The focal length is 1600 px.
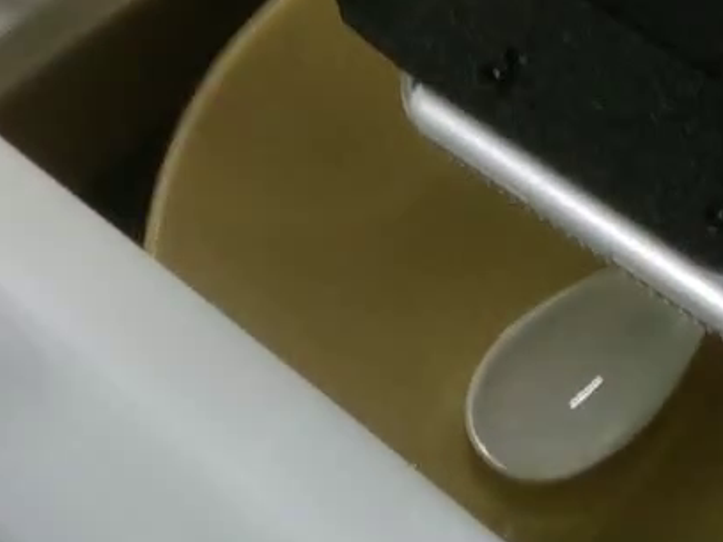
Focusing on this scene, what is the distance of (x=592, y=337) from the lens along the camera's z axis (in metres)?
0.384

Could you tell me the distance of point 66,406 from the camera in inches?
10.75

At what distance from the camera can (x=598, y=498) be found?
37.9 cm

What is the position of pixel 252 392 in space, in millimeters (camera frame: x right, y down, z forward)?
(-17, 19, 246)

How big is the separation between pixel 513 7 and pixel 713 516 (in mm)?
167

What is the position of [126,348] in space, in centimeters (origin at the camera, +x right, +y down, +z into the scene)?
(-3.6, 1.2, 25.3)

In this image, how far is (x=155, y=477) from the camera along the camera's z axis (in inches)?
10.34

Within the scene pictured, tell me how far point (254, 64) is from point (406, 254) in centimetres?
6.1

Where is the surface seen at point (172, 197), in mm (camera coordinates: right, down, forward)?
(-39, -15, 343)

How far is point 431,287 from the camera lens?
39.7cm

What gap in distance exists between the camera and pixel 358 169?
38.7cm

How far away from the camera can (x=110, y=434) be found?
0.264 metres

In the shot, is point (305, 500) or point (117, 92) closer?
point (305, 500)

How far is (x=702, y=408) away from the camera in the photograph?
38.9 cm

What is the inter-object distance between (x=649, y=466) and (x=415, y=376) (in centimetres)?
6.1

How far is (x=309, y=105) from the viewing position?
14.86 inches

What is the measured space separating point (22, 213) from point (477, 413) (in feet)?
0.469

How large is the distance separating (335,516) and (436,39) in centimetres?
7.5

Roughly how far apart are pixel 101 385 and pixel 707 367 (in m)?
0.189
